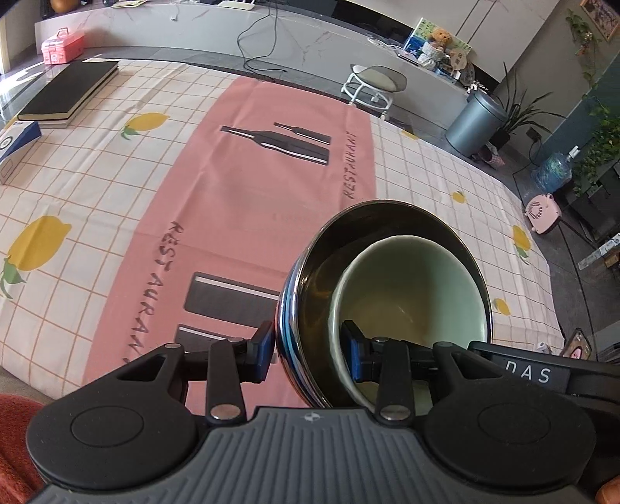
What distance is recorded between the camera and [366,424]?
0.183 feet

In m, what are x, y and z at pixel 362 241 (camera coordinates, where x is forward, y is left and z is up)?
(0.146, -0.026, 0.009)

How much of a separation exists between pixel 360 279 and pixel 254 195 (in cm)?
24.1

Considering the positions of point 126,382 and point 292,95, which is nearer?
point 126,382

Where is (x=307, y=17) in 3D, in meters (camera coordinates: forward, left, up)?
(1.221, 0.018, 1.373)

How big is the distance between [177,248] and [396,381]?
0.271 metres

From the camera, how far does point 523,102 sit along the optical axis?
1.433m

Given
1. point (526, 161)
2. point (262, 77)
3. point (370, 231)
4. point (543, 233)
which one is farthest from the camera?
point (526, 161)

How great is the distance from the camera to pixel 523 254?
504 mm

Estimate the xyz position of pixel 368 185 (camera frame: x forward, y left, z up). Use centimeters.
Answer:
(42.7, -8.9, 11.2)

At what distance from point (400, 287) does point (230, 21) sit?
168.1 centimetres

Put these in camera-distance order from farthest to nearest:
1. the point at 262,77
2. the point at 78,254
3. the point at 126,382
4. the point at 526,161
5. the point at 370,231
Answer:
the point at 526,161 > the point at 262,77 > the point at 78,254 > the point at 370,231 > the point at 126,382

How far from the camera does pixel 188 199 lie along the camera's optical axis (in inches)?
12.49

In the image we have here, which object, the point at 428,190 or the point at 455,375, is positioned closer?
the point at 455,375

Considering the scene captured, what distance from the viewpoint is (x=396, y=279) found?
0.155m

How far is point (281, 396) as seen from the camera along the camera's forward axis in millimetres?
247

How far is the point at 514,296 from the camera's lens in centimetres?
42.8

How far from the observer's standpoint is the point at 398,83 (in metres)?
1.217

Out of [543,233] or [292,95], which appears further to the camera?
[543,233]

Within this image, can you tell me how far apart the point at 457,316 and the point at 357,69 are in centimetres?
146.4

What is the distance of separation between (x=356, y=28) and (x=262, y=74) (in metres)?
0.690

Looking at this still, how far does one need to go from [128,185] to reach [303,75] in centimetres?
143.2

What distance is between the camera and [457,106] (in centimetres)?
145.1
